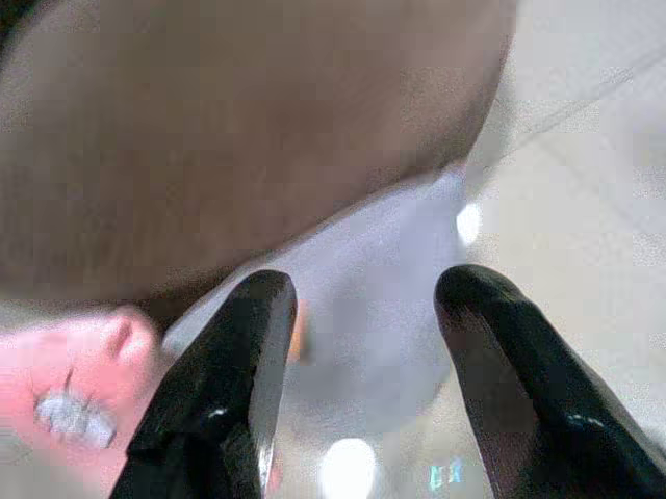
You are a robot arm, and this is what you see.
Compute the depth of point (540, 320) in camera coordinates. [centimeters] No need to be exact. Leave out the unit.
7
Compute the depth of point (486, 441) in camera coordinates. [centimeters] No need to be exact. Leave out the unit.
8
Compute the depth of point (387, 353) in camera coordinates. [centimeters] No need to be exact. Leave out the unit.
39
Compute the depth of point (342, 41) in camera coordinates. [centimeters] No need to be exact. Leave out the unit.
42
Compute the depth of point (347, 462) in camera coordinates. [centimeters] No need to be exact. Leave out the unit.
64
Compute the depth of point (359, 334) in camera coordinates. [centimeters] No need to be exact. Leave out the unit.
37
